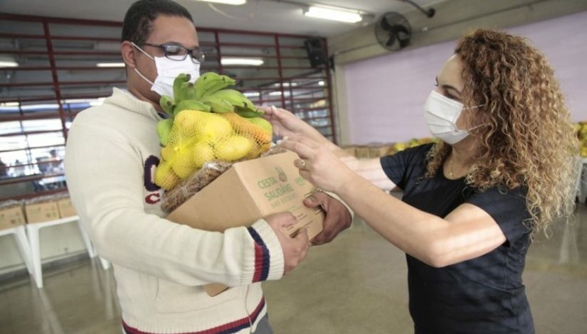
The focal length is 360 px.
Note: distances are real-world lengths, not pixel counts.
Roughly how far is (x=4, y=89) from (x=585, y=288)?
614 cm

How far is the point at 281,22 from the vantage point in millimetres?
5875

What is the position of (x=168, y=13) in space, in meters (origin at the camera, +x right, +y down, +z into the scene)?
(-0.38, -0.47, 1.09)

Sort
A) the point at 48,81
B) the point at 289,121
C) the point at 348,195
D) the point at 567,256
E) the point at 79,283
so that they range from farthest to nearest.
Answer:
1. the point at 48,81
2. the point at 79,283
3. the point at 567,256
4. the point at 289,121
5. the point at 348,195

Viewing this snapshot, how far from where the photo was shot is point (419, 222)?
3.02ft

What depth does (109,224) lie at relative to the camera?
77 cm

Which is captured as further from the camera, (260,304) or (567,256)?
(567,256)

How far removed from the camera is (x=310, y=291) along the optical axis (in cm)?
306

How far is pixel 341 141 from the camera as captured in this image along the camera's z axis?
773cm

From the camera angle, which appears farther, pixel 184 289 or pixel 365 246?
pixel 365 246

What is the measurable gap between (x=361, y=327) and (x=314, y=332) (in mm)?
323

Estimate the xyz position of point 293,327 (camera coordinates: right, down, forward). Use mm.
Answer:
(0, 1144, 2551)

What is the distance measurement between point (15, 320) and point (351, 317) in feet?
9.37

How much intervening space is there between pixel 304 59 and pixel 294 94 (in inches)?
30.4

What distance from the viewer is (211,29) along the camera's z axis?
588 centimetres

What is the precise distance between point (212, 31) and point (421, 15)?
135 inches

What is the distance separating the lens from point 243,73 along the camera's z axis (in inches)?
269

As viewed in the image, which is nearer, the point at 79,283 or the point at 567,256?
the point at 567,256

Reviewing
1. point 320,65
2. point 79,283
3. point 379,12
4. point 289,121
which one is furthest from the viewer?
point 320,65

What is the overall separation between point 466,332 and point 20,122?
5.19 meters

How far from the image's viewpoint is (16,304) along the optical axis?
11.1 ft

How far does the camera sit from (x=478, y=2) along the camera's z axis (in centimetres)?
517

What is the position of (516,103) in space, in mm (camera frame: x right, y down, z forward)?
(655, -187, 1053)
